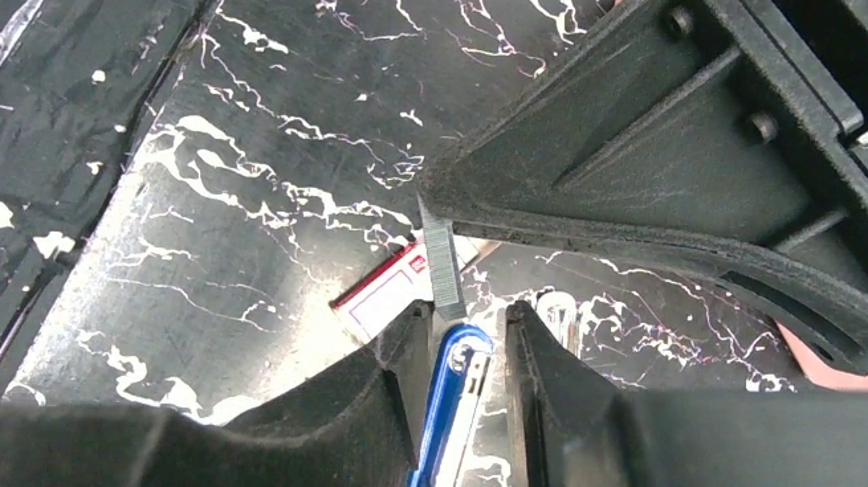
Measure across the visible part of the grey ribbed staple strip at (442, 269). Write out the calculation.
Real size ~ 2.8 cm
Endpoints: (433, 215), (452, 320)
Size in pixels = sqrt((452 - 433)**2 + (320 - 215)**2) = 107 px
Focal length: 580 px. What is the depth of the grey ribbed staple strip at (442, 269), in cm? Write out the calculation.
Depth = focal length * real size / size in pixels = 580 * 2.8 / 107 = 15.2 cm
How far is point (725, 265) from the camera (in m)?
0.123
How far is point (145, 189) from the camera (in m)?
0.324
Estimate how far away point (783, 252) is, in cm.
11.7
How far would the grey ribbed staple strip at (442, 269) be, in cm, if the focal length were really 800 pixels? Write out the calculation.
Depth = focal length * real size / size in pixels = 800 * 2.8 / 107 = 20.9 cm
